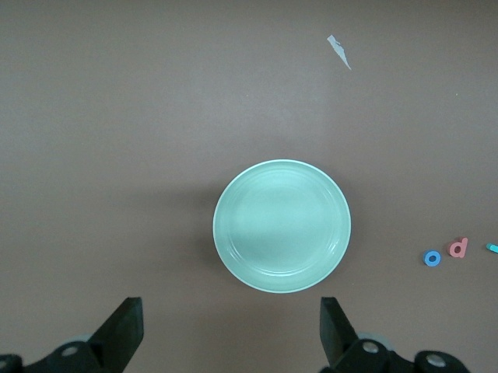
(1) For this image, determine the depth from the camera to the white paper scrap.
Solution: approx. 42.4 cm
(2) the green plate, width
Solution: approx. 19.7 cm
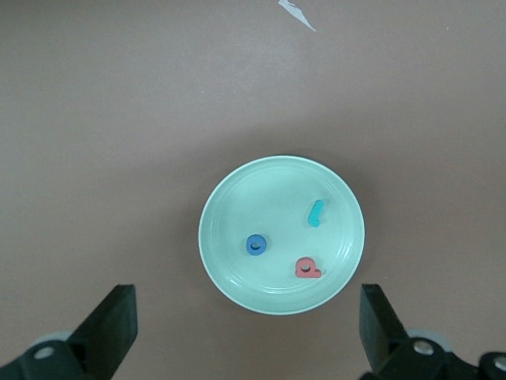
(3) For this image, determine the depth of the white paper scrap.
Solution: approx. 44.6 cm
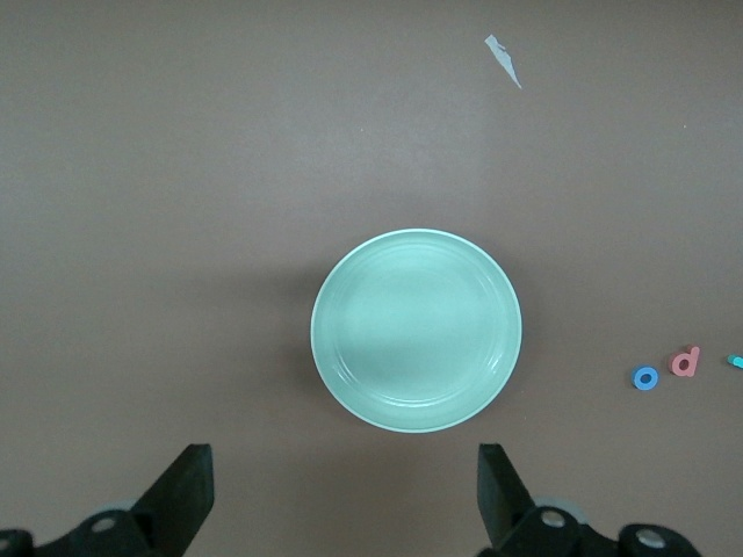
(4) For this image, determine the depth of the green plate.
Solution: approx. 44.1 cm
